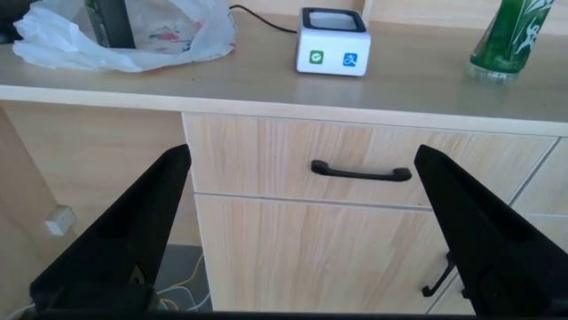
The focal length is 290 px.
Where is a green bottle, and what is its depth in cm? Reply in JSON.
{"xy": [501, 52], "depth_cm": 40.5}
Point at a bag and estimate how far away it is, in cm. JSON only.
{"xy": [184, 29], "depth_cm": 50.2}
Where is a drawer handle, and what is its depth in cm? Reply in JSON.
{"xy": [401, 176], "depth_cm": 37.9}
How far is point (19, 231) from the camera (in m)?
0.989
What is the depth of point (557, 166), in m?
0.385
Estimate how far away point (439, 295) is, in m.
0.585
